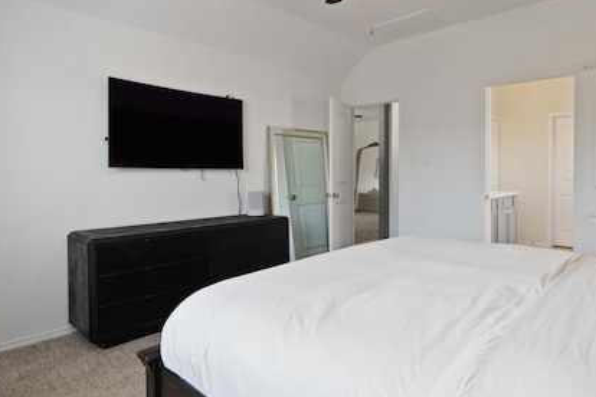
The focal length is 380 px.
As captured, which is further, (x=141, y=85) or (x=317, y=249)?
(x=317, y=249)

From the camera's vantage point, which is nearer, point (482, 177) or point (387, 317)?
point (387, 317)

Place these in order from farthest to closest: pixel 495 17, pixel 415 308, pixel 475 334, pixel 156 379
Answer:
pixel 495 17 → pixel 156 379 → pixel 415 308 → pixel 475 334

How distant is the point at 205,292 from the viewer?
1489mm

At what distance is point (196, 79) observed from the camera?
11.9 feet

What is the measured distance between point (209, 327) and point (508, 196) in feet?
13.8

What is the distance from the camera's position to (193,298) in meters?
1.47

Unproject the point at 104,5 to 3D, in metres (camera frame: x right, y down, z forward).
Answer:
(-1.44, -1.47, 2.92)

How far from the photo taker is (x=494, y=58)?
3.54m

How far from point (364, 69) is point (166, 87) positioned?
2486mm

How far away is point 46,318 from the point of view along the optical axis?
2915mm

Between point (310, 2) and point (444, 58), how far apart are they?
160 cm

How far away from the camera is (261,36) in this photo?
12.4 ft

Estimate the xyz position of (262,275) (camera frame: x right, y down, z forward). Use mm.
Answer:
(-142, 324, 1669)

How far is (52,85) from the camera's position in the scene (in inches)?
112

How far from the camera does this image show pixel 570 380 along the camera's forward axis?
2.50ft

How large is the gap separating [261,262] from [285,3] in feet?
7.79

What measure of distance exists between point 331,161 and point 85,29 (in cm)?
259

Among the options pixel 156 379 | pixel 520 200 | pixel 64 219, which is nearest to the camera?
pixel 156 379

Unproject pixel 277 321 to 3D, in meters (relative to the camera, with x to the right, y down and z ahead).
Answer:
(-0.06, 0.37, 1.18)

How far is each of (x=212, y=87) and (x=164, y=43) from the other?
0.57 metres

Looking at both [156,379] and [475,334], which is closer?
[475,334]

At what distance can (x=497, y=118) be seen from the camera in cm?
564
